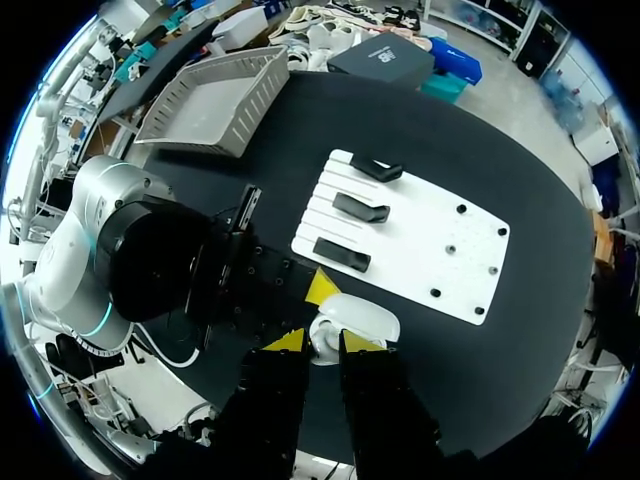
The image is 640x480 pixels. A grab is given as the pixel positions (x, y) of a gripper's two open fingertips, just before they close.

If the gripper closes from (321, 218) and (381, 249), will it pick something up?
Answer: No

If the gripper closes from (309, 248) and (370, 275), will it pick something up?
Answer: Yes

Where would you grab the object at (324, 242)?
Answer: [[336, 270], [348, 239]]

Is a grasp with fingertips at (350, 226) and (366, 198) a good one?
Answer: Yes

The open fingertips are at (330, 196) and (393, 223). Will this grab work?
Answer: Yes

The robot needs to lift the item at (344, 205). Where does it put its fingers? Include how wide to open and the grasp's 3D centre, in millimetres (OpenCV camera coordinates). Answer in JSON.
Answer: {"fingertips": [[354, 227], [365, 197]], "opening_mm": 42, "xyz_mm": [45, -49, 262]}

